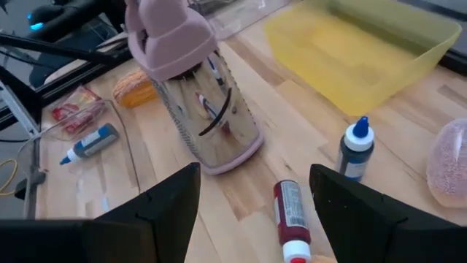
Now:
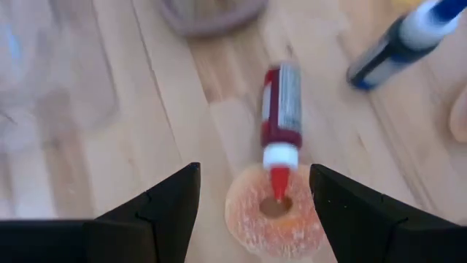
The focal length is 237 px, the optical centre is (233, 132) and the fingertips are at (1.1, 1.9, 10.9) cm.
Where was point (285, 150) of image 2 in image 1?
[298, 244]
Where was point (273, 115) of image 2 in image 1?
[282, 218]
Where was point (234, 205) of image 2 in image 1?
out of view
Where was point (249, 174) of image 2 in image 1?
out of view
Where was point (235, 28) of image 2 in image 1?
[246, 161]
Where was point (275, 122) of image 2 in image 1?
[285, 223]
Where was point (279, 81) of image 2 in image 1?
[282, 192]
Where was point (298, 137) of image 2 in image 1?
[305, 232]
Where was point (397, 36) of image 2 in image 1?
[346, 147]
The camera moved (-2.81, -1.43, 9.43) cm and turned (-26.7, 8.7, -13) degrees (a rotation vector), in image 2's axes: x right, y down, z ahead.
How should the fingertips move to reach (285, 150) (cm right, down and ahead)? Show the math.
In image 1: (298, 244)
Lens distortion: small
Corrected for the turn = (298, 244) rotated by (26.7, -8.7, 13) degrees = (244, 132)
Disparity in x = 244 - 285 = -41 px
Pixels from centre = 244 - 233 = 11 px
Depth = (focal length * move right - pixels from centre * move ahead) / disparity = (237 * (-2.81) - 11 * 9.43) / (-41) = (-665.97 - 103.73) / (-41) = -769.7 / (-41) = 18.8 cm
Right of the camera = (x - centre x) * depth / focal length = (285 - 233) * 18.8 / 237 = 4.1 cm
Down from the camera = (y - centre y) * depth / focal length = (150 - 132) * 18.8 / 237 = 1.4 cm
Offset = (right, down, depth) - fingertips = (4.1, 1.4, 18.8) - (1.1, 1.9, 10.9) = (3.0, -0.5, 7.9) cm
Is that point where the fingertips would close? no
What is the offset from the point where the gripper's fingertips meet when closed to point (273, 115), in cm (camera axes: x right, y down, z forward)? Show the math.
In image 1: (282, 218)
Lens distortion: small
Corrected for the turn = (282, 218) rotated by (26.7, -8.7, 13) degrees = (236, 108)
Disparity in x = 236 - 273 = -37 px
Pixels from centre = 236 - 233 = 3 px
Depth = (focal length * move right - pixels from centre * move ahead) / disparity = (237 * (-2.81) - 3 * 9.43) / (-37) = (-665.97 - 28.29) / (-37) = -694.26 / (-37) = 18.8 cm
Right of the camera = (x - centre x) * depth / focal length = (273 - 233) * 18.8 / 237 = 3.2 cm
Down from the camera = (y - centre y) * depth / focal length = (115 - 132) * 18.8 / 237 = -1.3 cm
Offset = (right, down, depth) - fingertips = (3.2, -1.3, 18.8) - (1.1, 1.9, 10.9) = (2.1, -3.2, 7.9) cm
Is that point where the fingertips would close? no
